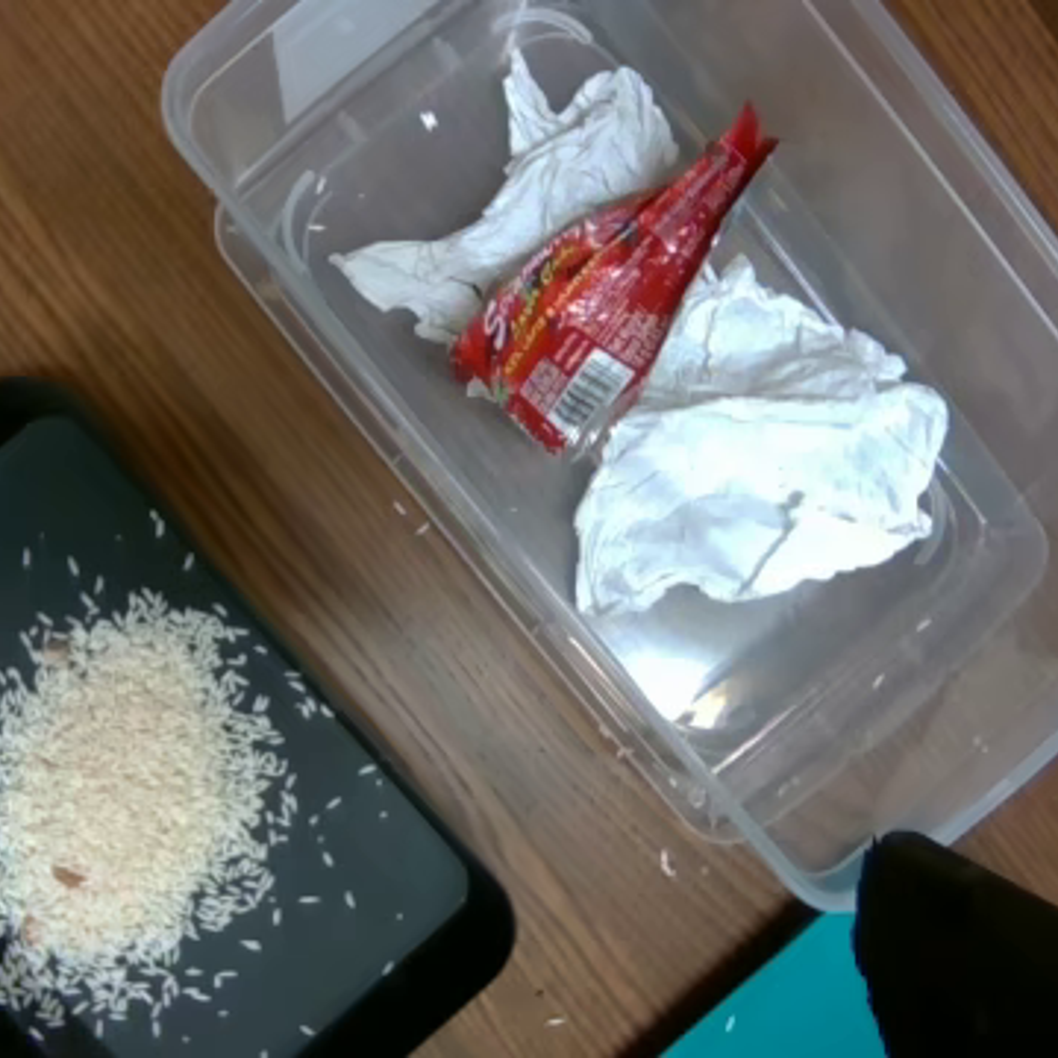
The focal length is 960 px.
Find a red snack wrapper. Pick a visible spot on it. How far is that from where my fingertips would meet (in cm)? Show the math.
Where the fingertips would meet: at (397, 871), depth: about 9.5 cm
Red snack wrapper: at (562, 342), depth: about 34.6 cm
Ahead = object depth - fingertip depth = 34.6 - 9.5 = 25.1 cm
Right of the fingertips: about 5.7 cm
Down from the fingertips: about -10.3 cm
Total distance = sqrt(ahead^2 + right^2 + down^2) = sqrt(25.1^2 + 5.7^2 + (-10.3)^2) = 27.7 cm
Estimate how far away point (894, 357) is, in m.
0.360
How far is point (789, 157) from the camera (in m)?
0.355
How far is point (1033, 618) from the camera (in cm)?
38.8
